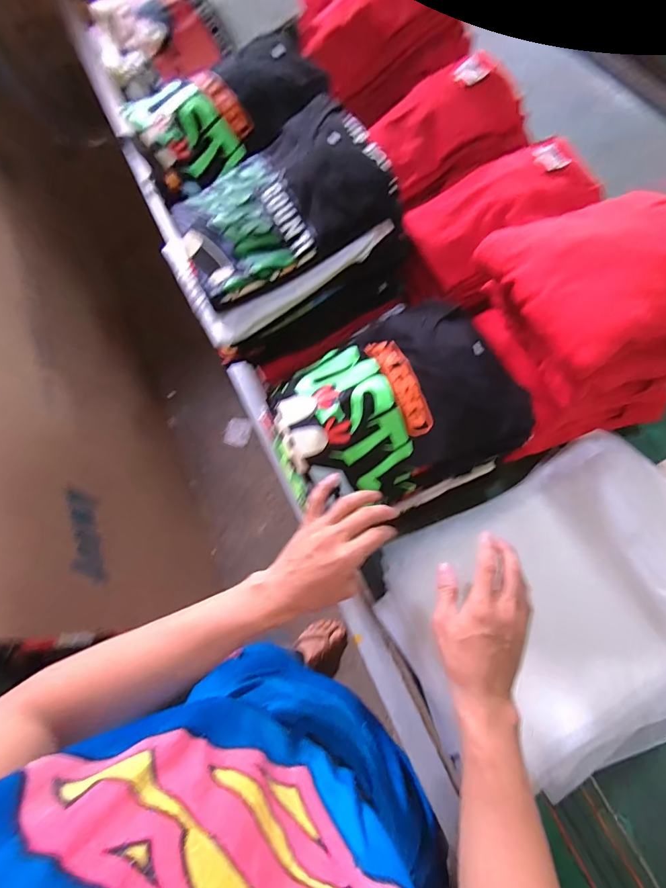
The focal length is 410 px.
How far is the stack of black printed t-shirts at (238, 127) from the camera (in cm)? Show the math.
Edges: (147, 161), (323, 71)
Physical span ≈ 30.5 cm
Apparent span = √((323 − 147)² + (161 − 71)²) = 198 px
Depth = focal length × physical span / apparent span = 410 × 30.5 / 198 = 63.2 cm
